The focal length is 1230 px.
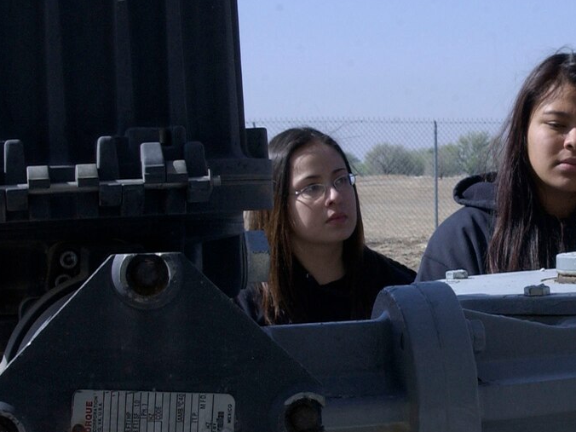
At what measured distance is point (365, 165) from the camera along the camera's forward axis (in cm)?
2815

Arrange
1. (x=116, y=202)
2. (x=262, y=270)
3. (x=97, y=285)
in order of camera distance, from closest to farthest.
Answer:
(x=97, y=285)
(x=116, y=202)
(x=262, y=270)

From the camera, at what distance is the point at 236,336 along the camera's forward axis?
1.02 metres

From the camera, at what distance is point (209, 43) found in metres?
1.31

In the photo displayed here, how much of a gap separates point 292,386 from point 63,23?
1.54 feet

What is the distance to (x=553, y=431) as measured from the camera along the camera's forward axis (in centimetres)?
113

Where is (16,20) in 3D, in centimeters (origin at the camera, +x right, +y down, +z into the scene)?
(-26, -19, 127)

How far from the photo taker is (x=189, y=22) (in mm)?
1302

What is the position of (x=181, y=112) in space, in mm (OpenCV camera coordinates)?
(-105, -104, 1286)

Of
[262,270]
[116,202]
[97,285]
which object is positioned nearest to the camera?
[97,285]

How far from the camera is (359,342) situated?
3.65ft

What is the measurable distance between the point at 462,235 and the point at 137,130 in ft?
5.91

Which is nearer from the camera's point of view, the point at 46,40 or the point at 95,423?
the point at 95,423

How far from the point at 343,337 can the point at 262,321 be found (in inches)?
81.6

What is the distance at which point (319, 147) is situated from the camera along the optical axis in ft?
10.9

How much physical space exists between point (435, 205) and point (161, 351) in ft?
46.3

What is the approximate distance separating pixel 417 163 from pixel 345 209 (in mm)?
21954

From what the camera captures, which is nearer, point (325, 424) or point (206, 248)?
point (325, 424)

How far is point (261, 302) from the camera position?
318 cm

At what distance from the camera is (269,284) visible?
10.5ft

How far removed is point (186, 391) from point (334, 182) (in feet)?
7.42

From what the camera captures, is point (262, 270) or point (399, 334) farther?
point (262, 270)

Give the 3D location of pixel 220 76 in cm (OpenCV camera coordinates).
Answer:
(-7, -14, 131)
